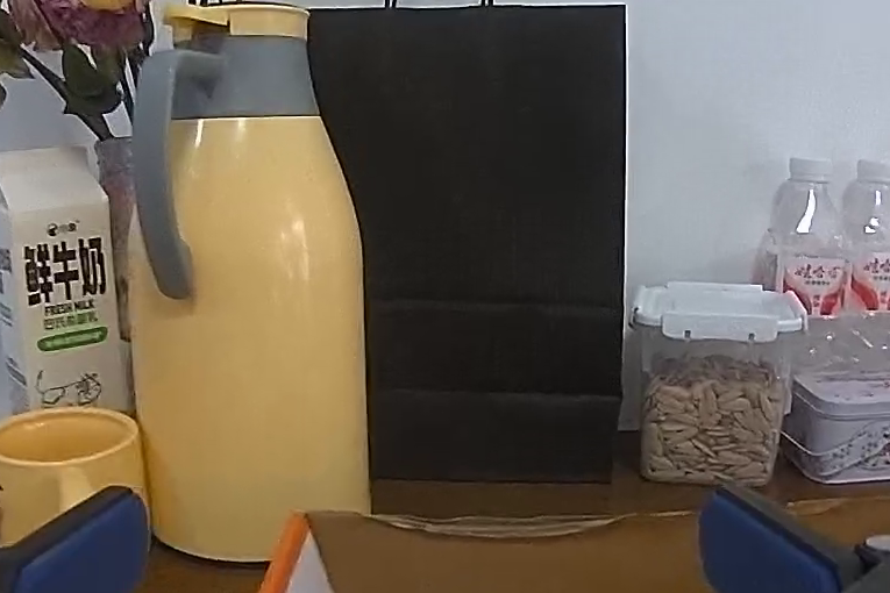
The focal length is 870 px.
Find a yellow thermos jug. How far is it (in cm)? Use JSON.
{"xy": [247, 234], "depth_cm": 44.7}
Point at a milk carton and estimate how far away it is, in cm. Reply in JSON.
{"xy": [54, 255], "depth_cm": 53.8}
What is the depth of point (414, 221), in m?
0.591
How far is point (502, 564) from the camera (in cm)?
38.7
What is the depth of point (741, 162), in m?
0.667
